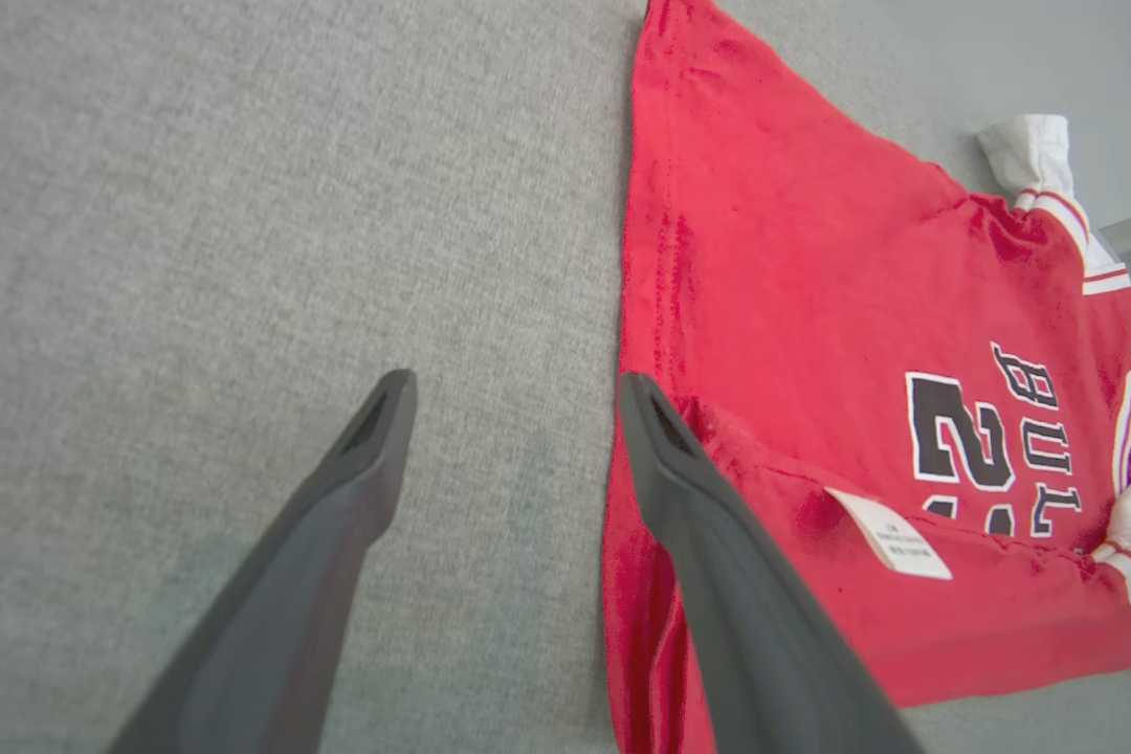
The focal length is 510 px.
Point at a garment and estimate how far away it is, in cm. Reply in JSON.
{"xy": [882, 320], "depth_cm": 20.7}
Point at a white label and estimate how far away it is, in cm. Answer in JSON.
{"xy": [901, 546], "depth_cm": 14.9}
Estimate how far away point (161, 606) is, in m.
0.104
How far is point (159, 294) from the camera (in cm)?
11.0
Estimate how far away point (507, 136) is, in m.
0.153
